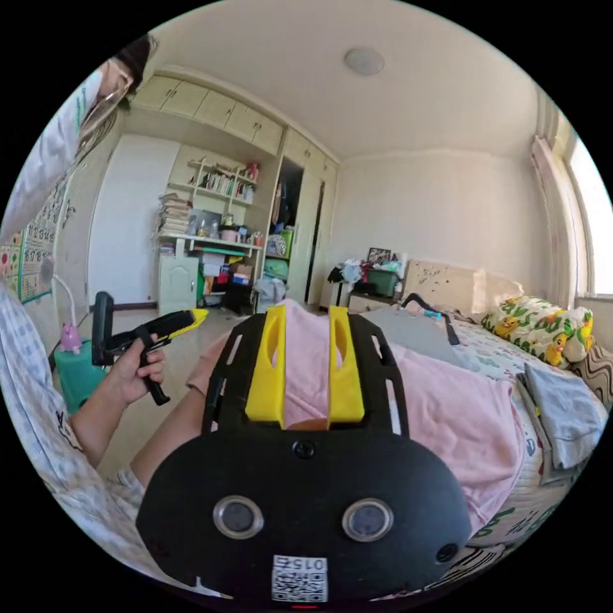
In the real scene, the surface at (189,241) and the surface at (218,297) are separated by 1.08 m, point to point.
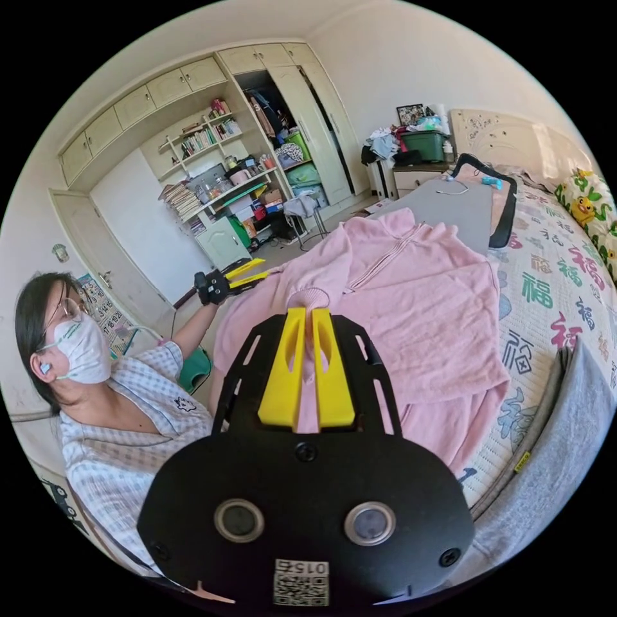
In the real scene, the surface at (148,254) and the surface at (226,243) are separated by 1.44 m, point to point.
